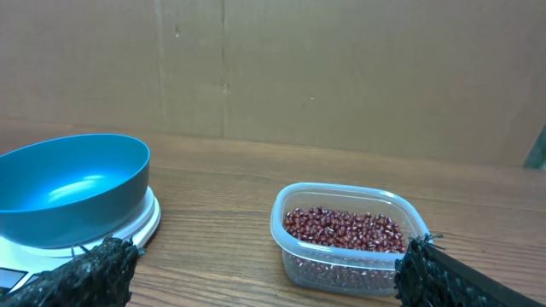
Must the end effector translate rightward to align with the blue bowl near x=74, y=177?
No
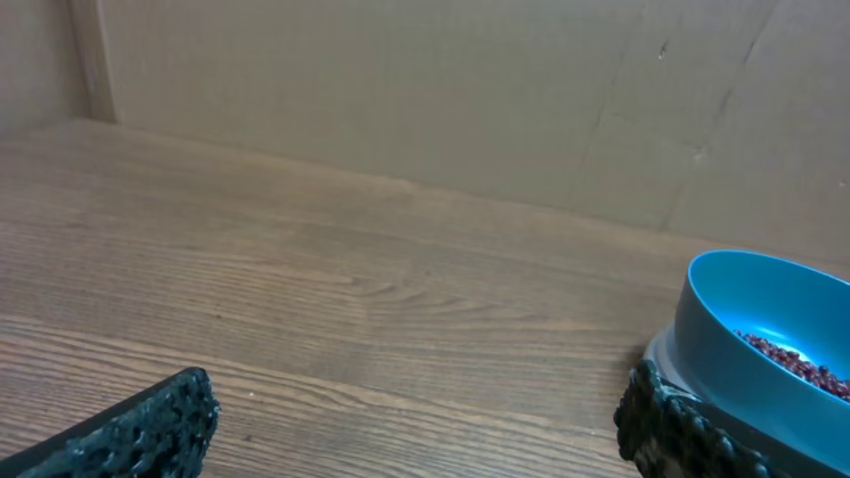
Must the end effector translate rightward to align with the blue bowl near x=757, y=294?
Yes
